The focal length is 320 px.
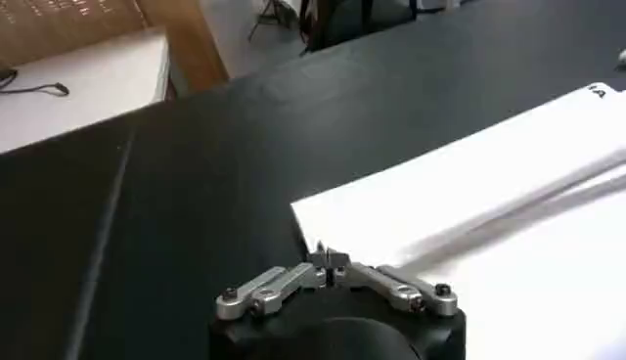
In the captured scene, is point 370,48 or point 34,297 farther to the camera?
point 370,48

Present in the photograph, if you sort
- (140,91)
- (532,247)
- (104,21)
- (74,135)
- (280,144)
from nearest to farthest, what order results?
(532,247)
(280,144)
(74,135)
(140,91)
(104,21)

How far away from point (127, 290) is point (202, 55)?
35.07 inches

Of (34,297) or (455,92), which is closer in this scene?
(34,297)

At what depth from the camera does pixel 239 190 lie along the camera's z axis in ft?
1.18

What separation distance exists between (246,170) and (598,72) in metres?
0.44

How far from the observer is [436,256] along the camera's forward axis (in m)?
0.25

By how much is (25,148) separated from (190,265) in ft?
1.52

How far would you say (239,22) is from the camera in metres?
3.73

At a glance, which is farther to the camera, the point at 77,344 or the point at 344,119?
the point at 344,119

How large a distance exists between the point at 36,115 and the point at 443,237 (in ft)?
2.63

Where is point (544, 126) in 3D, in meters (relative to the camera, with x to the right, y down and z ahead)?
(0.230, -0.057, 0.319)

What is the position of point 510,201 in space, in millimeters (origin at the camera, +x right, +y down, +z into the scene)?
(165, 14, 269)

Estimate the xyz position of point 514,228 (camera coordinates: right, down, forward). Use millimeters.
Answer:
(160, 36, 257)

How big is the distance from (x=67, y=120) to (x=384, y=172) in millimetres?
630

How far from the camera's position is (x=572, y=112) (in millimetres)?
325

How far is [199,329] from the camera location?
0.824 ft

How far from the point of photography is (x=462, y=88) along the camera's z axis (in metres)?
0.42

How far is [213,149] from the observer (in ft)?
1.41

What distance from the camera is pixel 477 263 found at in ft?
0.79

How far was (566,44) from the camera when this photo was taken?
44.8cm

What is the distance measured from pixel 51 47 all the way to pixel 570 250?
1423mm

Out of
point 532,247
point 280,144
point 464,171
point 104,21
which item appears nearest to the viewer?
point 532,247
